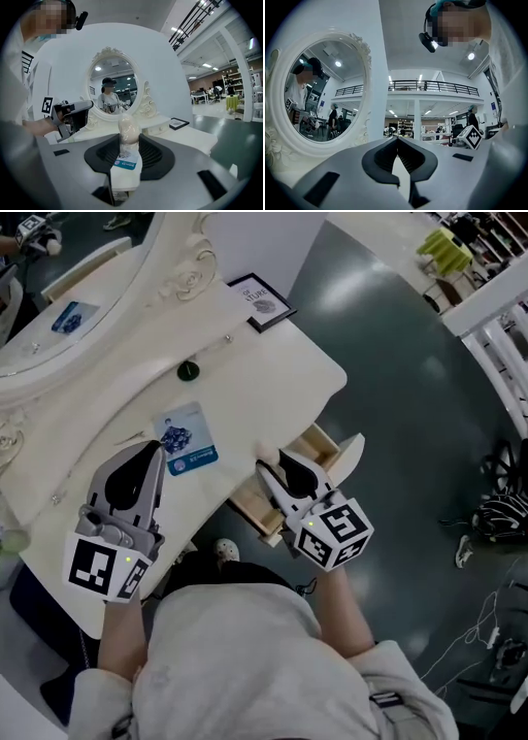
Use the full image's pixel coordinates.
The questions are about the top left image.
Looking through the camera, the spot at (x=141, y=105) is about 50 centimeters away.
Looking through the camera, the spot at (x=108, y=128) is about 48 centimeters away.
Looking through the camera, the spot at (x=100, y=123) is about 48 centimeters away.
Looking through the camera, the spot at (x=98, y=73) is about 53 centimeters away.
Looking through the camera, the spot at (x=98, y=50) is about 49 centimeters away.
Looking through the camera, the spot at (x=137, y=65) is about 49 centimeters away.
